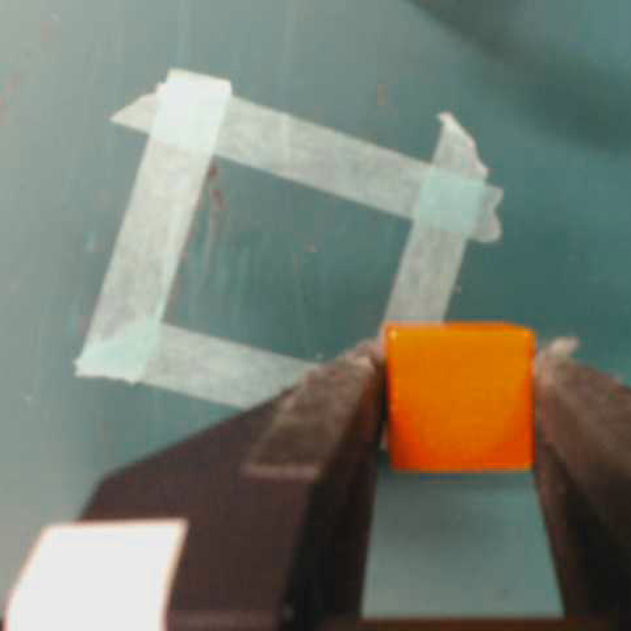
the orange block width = 25 millimeters
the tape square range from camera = 163 millimeters
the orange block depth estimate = 146 millimeters
